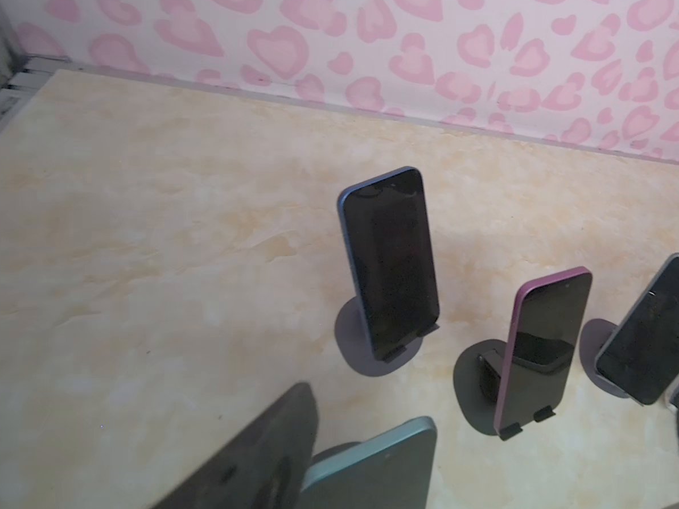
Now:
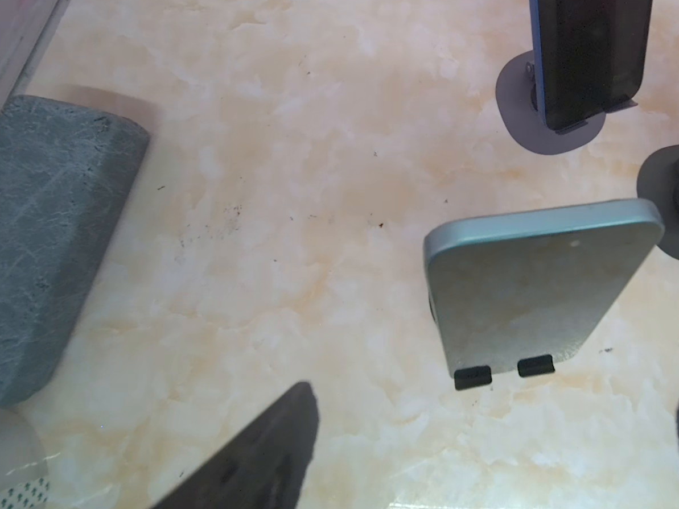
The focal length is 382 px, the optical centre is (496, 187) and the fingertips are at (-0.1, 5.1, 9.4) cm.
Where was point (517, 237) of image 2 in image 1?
[354, 463]
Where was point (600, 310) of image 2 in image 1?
[420, 506]
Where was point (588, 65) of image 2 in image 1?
[399, 312]
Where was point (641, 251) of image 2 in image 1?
[431, 446]
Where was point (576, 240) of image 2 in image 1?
[388, 453]
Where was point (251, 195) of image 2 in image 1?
[66, 502]
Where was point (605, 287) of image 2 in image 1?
[416, 485]
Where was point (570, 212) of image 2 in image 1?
[382, 437]
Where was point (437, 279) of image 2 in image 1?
out of view
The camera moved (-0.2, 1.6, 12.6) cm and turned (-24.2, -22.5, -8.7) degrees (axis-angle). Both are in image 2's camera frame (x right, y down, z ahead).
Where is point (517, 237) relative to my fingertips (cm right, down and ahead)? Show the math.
In image 1: (354, 463)
Lens distortion: small, but non-square pixels can throw off triangulation
Estimated depth: about 10.1 cm
Right of the camera = (x - centre x) * depth / focal length = (517 - 496) * 10.1 / 382 = 0.6 cm
Down from the camera = (y - centre y) * depth / focal length = (237 - 187) * 10.1 / 382 = 1.3 cm
From the fingertips = (right, down, depth) - fingertips = (0.6, 1.3, 10.1) - (-0.1, 5.1, 9.4) = (0.7, -3.8, 0.7) cm
Between the fingers? no
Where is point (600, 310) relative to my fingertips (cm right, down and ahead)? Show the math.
In image 1: (420, 506)
Lens distortion: small, but non-square pixels can throw off triangulation
Estimated depth: about 15.9 cm
Right of the camera: about 4.3 cm
Down from the camera: about 4.8 cm
From the fingertips = (right, down, depth) - fingertips = (4.3, 4.8, 15.9) - (-0.1, 5.1, 9.4) = (4.4, -0.3, 6.5) cm
Between the fingers? no
